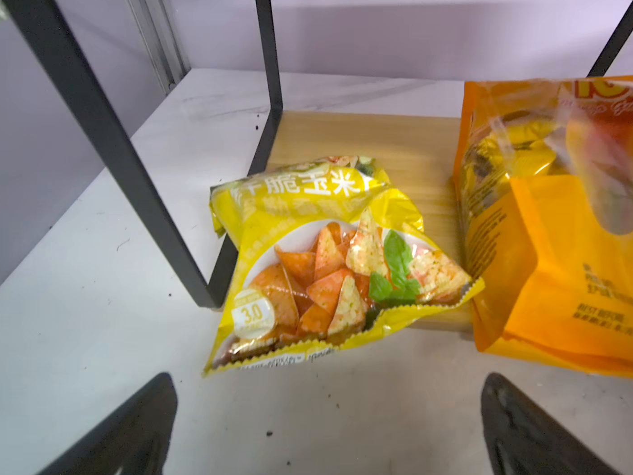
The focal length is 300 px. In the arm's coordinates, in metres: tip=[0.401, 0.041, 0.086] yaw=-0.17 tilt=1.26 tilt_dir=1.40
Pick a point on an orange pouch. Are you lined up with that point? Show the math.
Orange pouch: pixel (609, 243)
Going straight down, the gripper lands at: (332, 447)
Error right in the image ≈ 0.116 m
Error up in the image ≈ 0.050 m
Image right, in the arm's axes = (cos(yaw), sin(yaw)) = (cos(-0.17), sin(-0.17)) = (0.986, -0.169)
Image up, in the arm's axes = (-sin(yaw), cos(yaw)) = (0.169, 0.986)
Move = error right × image right + error up × image up = 0.116 × (0.986, -0.169) + 0.050 × (0.169, 0.986) = (0.123, 0.030) m
Target = tip + move = (0.401, 0.041) + (0.123, 0.030) = (0.524, 0.071) m
Length of the move = √(0.123² + 0.030²) = 0.127 m
Lined up (within 0.02 m)? 0.127 ≥ 0.02, so no
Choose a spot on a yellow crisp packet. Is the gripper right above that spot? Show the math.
Yellow crisp packet: pixel (329, 258)
Going straight down, the gripper lands at: (332, 447)
Error right in the image ≈ 0.001 m
Error up in the image ≈ 0.055 m
Image right, in the arm's axes = (cos(yaw), sin(yaw)) = (cos(-0.17), sin(-0.17)) = (0.986, -0.169)
Image up, in the arm's axes = (-sin(yaw), cos(yaw)) = (0.169, 0.986)
Move = error right × image right + error up × image up = 0.001 × (0.986, -0.169) + 0.055 × (0.169, 0.986) = (0.010, 0.054) m
Target = tip + move = (0.401, 0.041) + (0.010, 0.054) = (0.411, 0.095) m
Length of the move = √(0.010² + 0.054²) = 0.055 m
Lined up (within 0.02 m)? 0.055 ≥ 0.02, so no
